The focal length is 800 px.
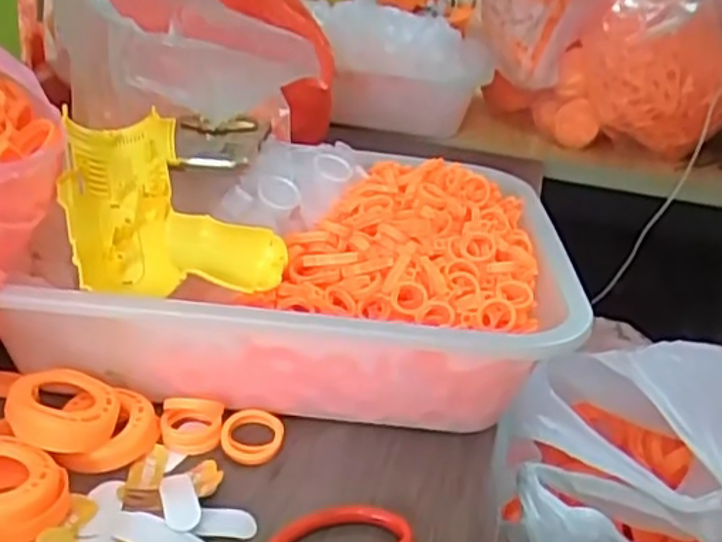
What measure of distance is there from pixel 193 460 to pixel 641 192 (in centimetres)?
71.1

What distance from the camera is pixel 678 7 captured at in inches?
41.14

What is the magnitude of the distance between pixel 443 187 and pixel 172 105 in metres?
0.221

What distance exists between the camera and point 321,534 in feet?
1.330

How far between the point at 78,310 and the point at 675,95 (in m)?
0.789

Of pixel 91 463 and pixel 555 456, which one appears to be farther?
pixel 555 456

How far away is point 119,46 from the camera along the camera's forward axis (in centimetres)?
56.6

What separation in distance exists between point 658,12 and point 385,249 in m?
0.696

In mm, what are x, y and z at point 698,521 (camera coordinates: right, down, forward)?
(230, 171, 551)

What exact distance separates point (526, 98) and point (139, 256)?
0.725m

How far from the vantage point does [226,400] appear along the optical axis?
47.7 centimetres

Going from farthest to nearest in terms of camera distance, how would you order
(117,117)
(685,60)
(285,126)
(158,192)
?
(685,60) → (285,126) → (117,117) → (158,192)

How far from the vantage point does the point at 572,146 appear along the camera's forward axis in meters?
1.041

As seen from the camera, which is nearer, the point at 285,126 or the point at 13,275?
the point at 13,275

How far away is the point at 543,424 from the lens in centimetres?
58.6

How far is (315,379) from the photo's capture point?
1.505 ft

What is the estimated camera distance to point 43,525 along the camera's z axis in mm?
379

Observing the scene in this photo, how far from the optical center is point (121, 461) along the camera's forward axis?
1.411 ft

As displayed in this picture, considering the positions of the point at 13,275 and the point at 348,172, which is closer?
the point at 13,275

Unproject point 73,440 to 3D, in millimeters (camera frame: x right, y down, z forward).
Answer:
(-150, 88, 412)

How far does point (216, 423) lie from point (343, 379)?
0.268 ft

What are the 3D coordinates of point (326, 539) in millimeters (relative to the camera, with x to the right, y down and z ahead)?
(-17, 137, 405)

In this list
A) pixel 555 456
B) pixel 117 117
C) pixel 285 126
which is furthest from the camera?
pixel 285 126
